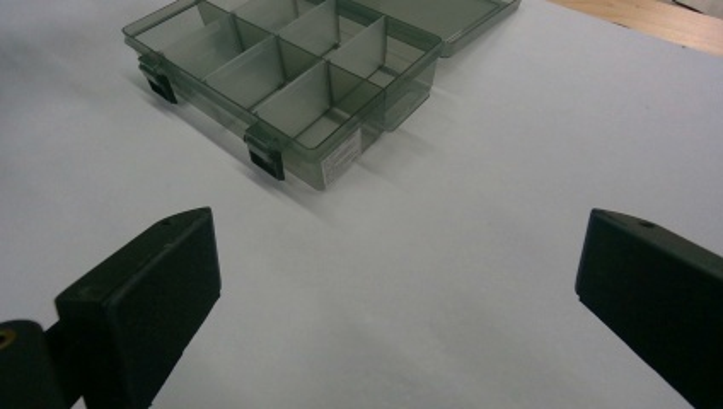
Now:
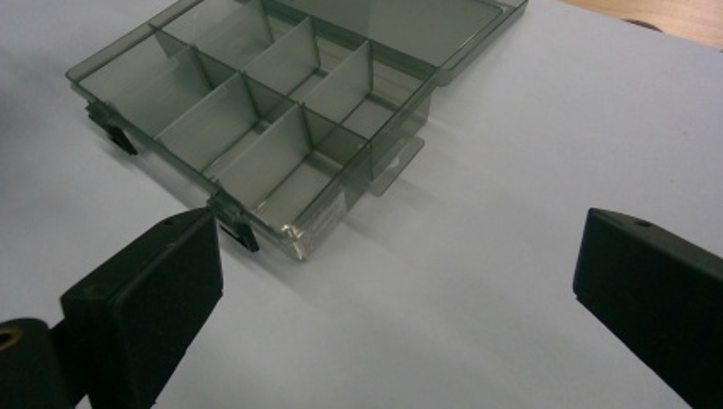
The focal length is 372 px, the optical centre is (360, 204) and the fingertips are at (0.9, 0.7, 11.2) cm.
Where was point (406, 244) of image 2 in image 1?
[410, 181]
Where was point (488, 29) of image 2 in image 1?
[485, 18]
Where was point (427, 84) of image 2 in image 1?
[431, 52]
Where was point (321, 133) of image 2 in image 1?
[341, 92]
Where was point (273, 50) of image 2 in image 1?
[303, 19]
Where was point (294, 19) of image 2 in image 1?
out of view
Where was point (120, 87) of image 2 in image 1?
[171, 41]
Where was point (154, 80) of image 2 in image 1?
[199, 39]
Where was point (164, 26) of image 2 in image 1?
out of view
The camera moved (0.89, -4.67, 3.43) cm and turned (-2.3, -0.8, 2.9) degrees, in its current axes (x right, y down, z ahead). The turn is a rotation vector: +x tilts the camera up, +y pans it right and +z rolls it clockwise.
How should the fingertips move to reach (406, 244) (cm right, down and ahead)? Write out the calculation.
Match in image 1: (410, 181)
Lens distortion: small
With the camera's turn undone = (410, 181) rotated by (2.3, 0.8, -2.9) degrees = (414, 163)
Disparity in y = 163 − 244 = -81 px
Pixels from centre = 163 − 204 = -41 px
Depth = (focal length × move down − pixels from centre × move ahead) ÷ disparity = (372 × (-4.67) − (-41) × 3.43) ÷ (-81) = (-1737.24 − (-140.63)) ÷ (-81) = -1596.61 ÷ (-81) = 19.7 cm
Right of the camera = (x − centre x) × depth ÷ focal length = (406 − 360) × 19.7 ÷ 372 = 2.4 cm
Down from the camera = (y − centre y) × depth ÷ focal length = (244 − 204) × 19.7 ÷ 372 = 2.1 cm
From the fingertips = (right, down, depth) − fingertips = (2.4, 2.1, 19.7) − (0.9, 0.7, 11.2) = (1.5, 1.4, 8.5) cm
Between the fingers? no
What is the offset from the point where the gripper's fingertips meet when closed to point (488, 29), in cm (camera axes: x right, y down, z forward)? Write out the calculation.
Match in image 1: (485, 18)
Lens distortion: small
With the camera's turn undone = (485, 18) rotated by (2.3, 0.8, -2.9) degrees = (483, -8)
Disparity in y = -8 − 29 = -37 px
Pixels from centre = -8 − 204 = -212 px
Depth = (focal length × move down − pixels from centre × move ahead) ÷ disparity = (372 × (-4.67) − (-212) × 3.43) ÷ (-37) = (-1737.24 − (-727.16)) ÷ (-37) = -1010.08 ÷ (-37) = 27.3 cm
Right of the camera = (x − centre x) × depth ÷ focal length = (488 − 360) × 27.3 ÷ 372 = 9.4 cm
Down from the camera = (y − centre y) × depth ÷ focal length = (29 − 204) × 27.3 ÷ 372 = -12.8 cm
From the fingertips = (right, down, depth) − fingertips = (9.4, -12.8, 27.3) − (0.9, 0.7, 11.2) = (8.5, -13.5, 16.1) cm
Between the fingers? no
